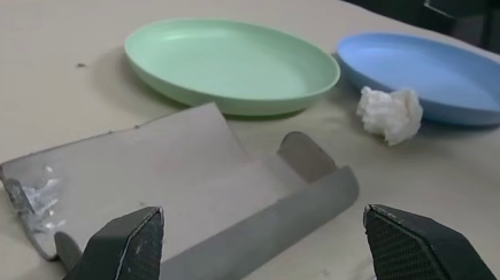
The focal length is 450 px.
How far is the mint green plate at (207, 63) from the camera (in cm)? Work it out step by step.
Real size: about 17.9 cm
Endpoints: (126, 52), (336, 82)
Apparent size = sqrt((336 - 126)^2 + (82 - 52)^2) = 212 px
Depth = focal length * real size / apparent size = 450 * 17.9 / 212 = 38.0 cm
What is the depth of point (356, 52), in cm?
48.3
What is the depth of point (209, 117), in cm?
30.6
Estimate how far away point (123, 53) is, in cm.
42.7
